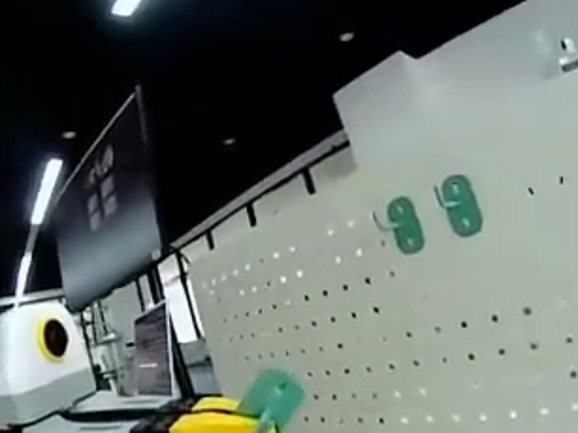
Tell which is farther away: point (356, 377) or point (46, 128).
Options: point (356, 377) | point (46, 128)
Answer: point (46, 128)
From this vantage point, how far off is point (385, 63)?
Options: 2.931 m | 4.301 m
Answer: 2.931 m
Work out how far point (441, 351) is from the camera's viewpoint.
Options: 0.562 m | 0.283 m | 1.115 m | 2.213 m
Answer: 0.283 m
Depth to point (417, 273), please.
Options: 1.118 m | 0.299 m | 2.164 m | 0.578 m
Answer: 0.299 m
From the viewpoint of this shot, is point (49, 138) under 1 m away?
Options: Yes | No
Answer: No
Along the viewing direction, how far away is point (296, 223)?
Options: 0.391 m | 0.258 m
Answer: 0.391 m
I'm wondering how far point (49, 138) is from point (417, 273).
Options: 5.885 m | 10.623 m | 3.260 m | 19.176 m
Answer: 3.260 m
